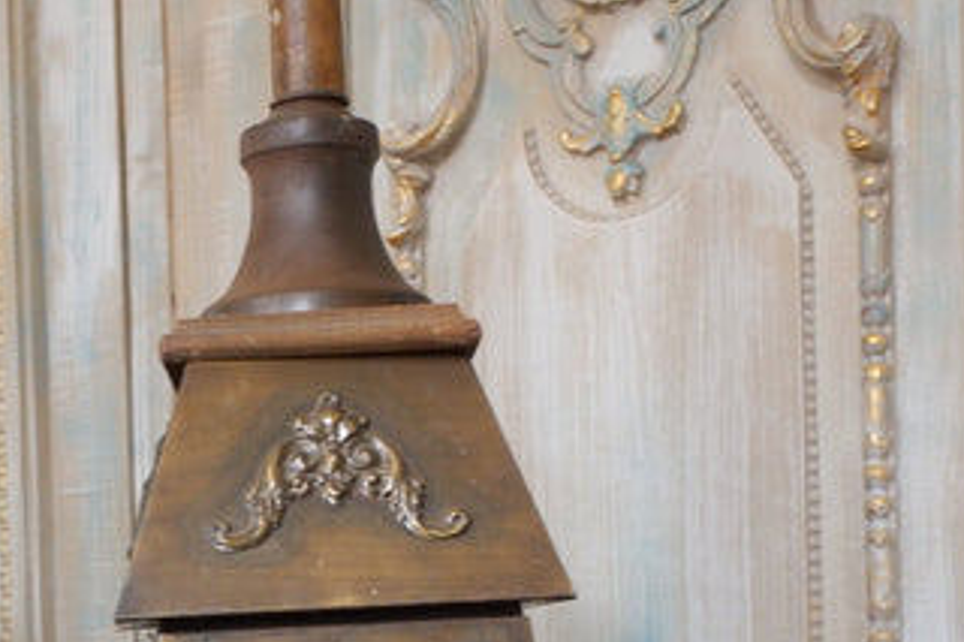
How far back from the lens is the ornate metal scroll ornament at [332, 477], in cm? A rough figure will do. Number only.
114
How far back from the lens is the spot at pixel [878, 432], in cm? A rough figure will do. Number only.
136
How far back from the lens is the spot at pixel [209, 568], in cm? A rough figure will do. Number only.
114
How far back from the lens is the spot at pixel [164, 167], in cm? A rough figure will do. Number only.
158
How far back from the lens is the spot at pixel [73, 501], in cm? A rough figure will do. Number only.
161
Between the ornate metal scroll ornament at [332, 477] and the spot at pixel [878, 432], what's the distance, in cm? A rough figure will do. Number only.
36
